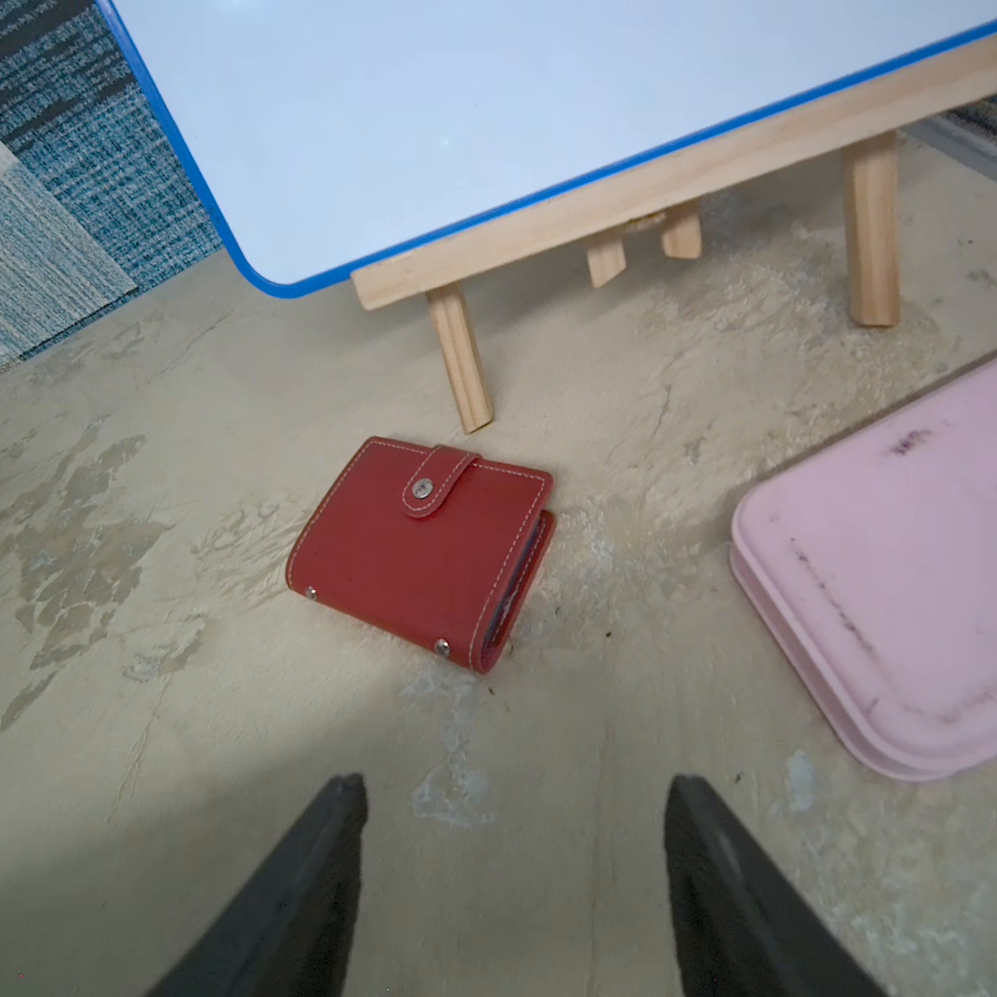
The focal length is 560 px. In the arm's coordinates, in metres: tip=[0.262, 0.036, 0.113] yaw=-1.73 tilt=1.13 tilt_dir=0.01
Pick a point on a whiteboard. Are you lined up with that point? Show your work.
Whiteboard: pixel (365, 126)
Going straight down, the gripper lands at: (622, 869)
Error right in the image ≈ -0.050 m
Error up in the image ≈ 0.208 m
Image right, in the arm's axes = (cos(yaw), sin(yaw)) = (cos(-1.73), sin(-1.73)) = (-0.159, -0.987)
Image up, in the arm's axes = (-sin(yaw), cos(yaw)) = (0.987, -0.159)
Move = error right × image right + error up × image up = -0.050 × (-0.159, -0.987) + 0.208 × (0.987, -0.159) = (0.213, 0.016) m
New position = tip + move = (0.262, 0.036) + (0.213, 0.016) = (0.475, 0.052) m
Length of the move = √(0.213² + 0.016²) = 0.214 m
Lined up (within 0.02 m)? 0.214 ≥ 0.02, so no
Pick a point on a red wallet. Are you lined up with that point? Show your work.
Red wallet: pixel (426, 534)
Going straight down, the gripper lands at: (622, 869)
Error right in the image ≈ -0.067 m
Error up in the image ≈ 0.112 m
Image right, in the arm's axes = (cos(yaw), sin(yaw)) = (cos(-1.73), sin(-1.73)) = (-0.159, -0.987)
Image up, in the arm's axes = (-sin(yaw), cos(yaw)) = (0.987, -0.159)
Move = error right × image right + error up × image up = -0.067 × (-0.159, -0.987) + 0.112 × (0.987, -0.159) = (0.121, 0.048) m
New position = tip + move = (0.262, 0.036) + (0.121, 0.048) = (0.383, 0.084) m
Length of the move = √(0.121² + 0.048²) = 0.130 m
Lined up (within 0.02 m)? 0.130 ≥ 0.02, so no
